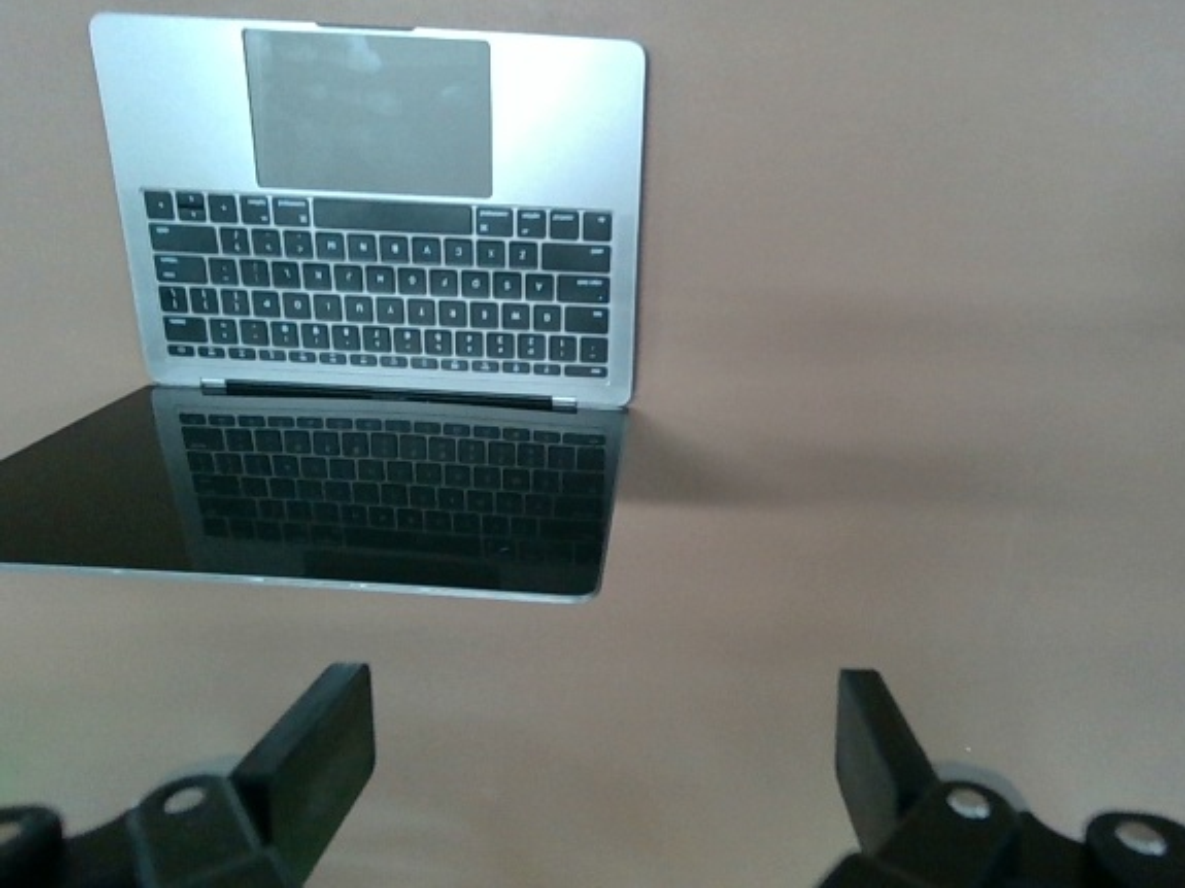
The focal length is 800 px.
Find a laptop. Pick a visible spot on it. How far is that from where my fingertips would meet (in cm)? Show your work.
Where the fingertips would meet: pixel (612, 687), depth ≈ 16.4 cm
Laptop: pixel (382, 223), depth ≈ 46.4 cm
Ahead = object depth − fingertip depth = 46.4 − 16.4 = 30.0 cm
Right of the fingertips ≈ -15.4 cm
Down from the fingertips ≈ -16.1 cm
Total distance = √(ahead² + right² + down²) = √(30.0² + (-15.4)² + (-16.1)²) = 37.4 cm
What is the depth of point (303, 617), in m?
0.557
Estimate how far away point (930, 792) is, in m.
0.109
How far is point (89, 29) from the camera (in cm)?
43.6
